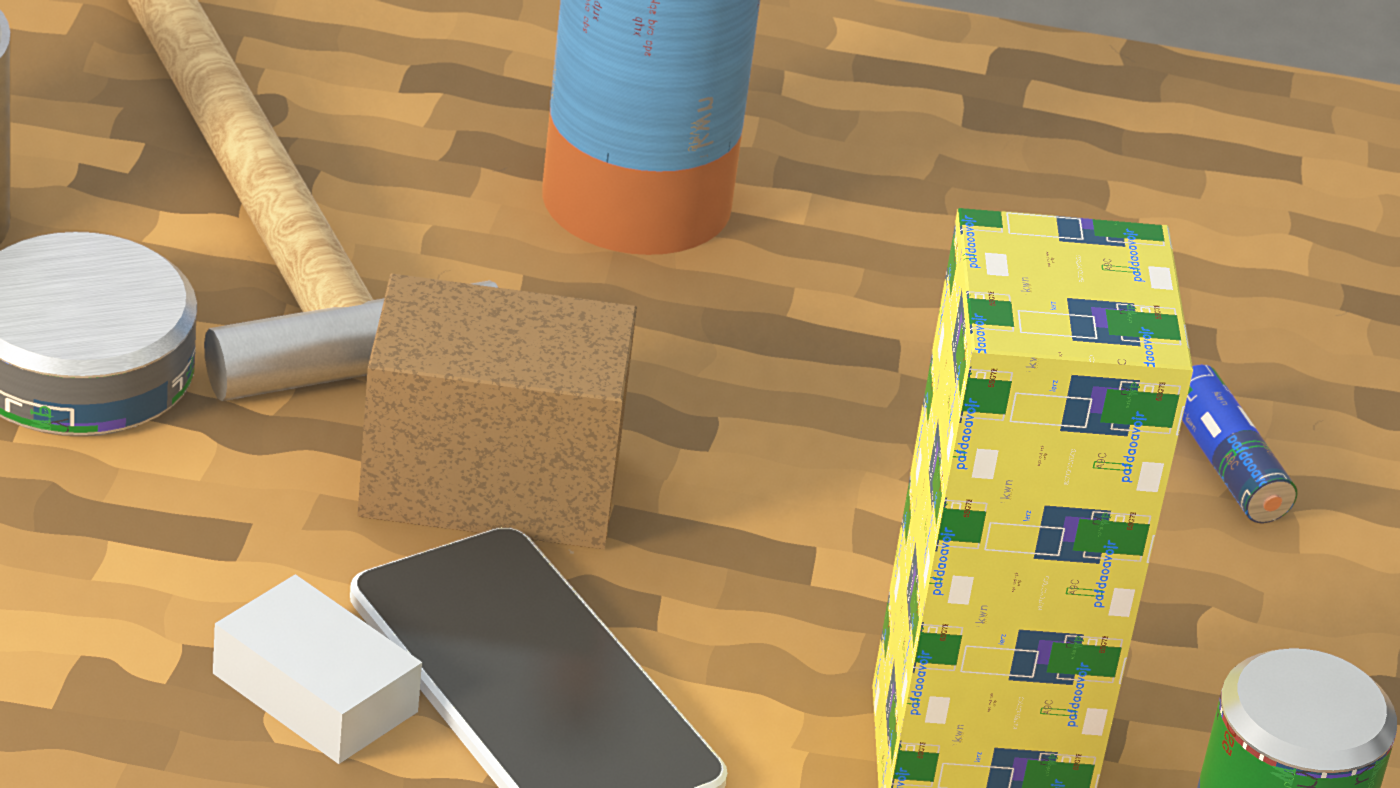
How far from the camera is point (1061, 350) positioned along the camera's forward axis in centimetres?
119.4

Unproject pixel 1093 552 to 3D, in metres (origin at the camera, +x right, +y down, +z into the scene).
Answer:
(0.122, 0.049, 1.238)

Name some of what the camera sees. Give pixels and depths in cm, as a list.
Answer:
- box [1030,502]: 122.6 cm
- can [92,334]: 142.5 cm

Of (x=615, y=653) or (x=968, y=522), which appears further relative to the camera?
(x=615, y=653)

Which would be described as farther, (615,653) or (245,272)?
(245,272)

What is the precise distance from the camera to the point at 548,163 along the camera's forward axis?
1.566 metres

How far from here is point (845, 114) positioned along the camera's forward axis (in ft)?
5.417

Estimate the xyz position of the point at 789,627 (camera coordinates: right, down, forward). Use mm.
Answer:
(31, 82, 1393)

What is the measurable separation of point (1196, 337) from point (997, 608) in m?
0.330

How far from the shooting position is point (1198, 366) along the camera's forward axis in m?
1.504

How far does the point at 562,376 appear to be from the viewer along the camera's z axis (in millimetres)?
1380

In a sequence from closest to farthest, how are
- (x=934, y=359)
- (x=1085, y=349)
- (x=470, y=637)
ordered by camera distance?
(x=1085, y=349) → (x=934, y=359) → (x=470, y=637)

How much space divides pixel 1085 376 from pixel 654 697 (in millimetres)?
226

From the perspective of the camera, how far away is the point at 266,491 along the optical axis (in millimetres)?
1421

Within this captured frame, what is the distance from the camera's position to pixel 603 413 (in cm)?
137.7

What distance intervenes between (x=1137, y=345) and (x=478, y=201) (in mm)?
438

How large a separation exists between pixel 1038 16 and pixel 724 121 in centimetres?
199.6

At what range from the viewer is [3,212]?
151.3 cm
